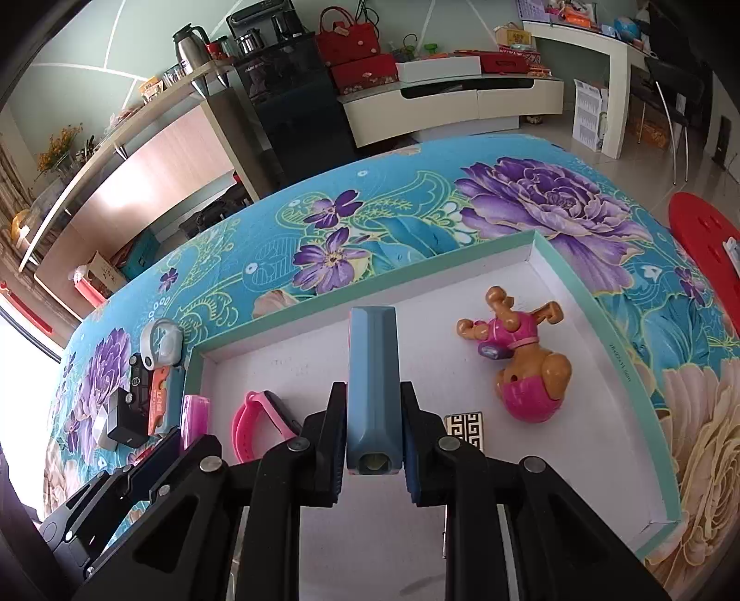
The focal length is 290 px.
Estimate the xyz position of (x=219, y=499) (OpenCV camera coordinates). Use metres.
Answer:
(-0.038, 0.046, 0.054)

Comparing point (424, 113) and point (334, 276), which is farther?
point (424, 113)

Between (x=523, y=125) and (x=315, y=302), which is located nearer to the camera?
(x=315, y=302)

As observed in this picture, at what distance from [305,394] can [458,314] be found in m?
0.120

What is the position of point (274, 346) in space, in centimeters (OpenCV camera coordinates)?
(-7.5, 2.2, 21.7)

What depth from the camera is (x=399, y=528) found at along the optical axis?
0.125m

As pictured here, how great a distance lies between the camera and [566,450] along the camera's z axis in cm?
12.1

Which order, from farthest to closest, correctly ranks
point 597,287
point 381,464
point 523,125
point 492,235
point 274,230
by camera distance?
point 523,125, point 274,230, point 492,235, point 597,287, point 381,464

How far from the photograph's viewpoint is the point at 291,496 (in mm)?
57

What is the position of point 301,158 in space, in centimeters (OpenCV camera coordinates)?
(-29.0, -68.6, 106.0)

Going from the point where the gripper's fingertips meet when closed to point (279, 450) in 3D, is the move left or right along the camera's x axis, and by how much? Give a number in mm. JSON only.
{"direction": "left", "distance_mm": 27}

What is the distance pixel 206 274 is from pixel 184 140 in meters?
1.185

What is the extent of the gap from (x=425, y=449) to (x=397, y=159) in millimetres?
344

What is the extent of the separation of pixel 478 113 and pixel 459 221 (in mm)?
1310

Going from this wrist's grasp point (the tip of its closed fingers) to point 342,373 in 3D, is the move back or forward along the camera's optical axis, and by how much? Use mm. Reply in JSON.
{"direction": "forward", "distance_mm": 61}

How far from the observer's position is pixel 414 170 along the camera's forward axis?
299mm

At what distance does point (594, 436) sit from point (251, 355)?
0.836ft

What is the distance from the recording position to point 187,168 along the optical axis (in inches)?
40.44

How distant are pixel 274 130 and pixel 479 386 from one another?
1.202m

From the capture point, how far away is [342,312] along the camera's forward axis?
0.208 metres

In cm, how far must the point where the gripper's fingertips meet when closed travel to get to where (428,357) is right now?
6.3

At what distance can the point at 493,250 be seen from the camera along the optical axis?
0.188 m

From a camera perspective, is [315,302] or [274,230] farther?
[274,230]

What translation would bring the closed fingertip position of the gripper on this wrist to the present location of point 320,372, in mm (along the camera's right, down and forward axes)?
(-35, 2, 66)

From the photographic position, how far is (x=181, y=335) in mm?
259

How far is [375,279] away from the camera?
192 mm

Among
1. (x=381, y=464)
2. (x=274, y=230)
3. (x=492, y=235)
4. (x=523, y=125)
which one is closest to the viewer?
(x=381, y=464)
